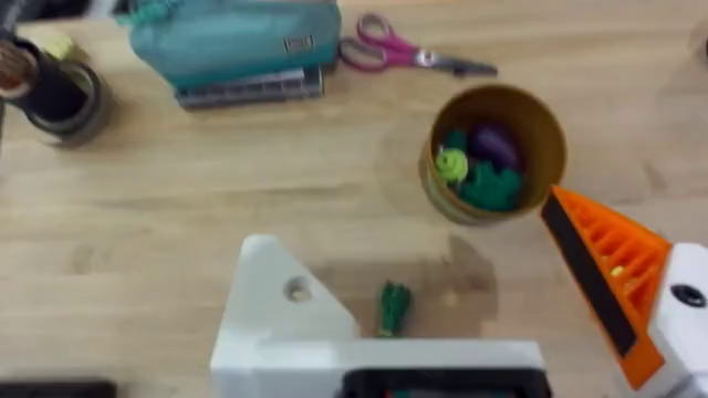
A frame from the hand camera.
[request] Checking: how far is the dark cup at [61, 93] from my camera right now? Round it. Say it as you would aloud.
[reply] fifty-three centimetres
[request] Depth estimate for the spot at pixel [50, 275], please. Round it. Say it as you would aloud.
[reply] fifty-two centimetres
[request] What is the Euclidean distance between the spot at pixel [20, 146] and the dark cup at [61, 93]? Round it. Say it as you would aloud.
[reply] thirteen centimetres
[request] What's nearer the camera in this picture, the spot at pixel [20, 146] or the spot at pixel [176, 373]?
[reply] the spot at pixel [176, 373]
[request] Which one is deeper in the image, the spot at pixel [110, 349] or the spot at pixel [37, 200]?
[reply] the spot at pixel [37, 200]
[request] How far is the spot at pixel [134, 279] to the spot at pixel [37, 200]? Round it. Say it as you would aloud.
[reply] nineteen centimetres
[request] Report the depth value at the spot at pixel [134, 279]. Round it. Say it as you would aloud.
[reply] fifty-one centimetres
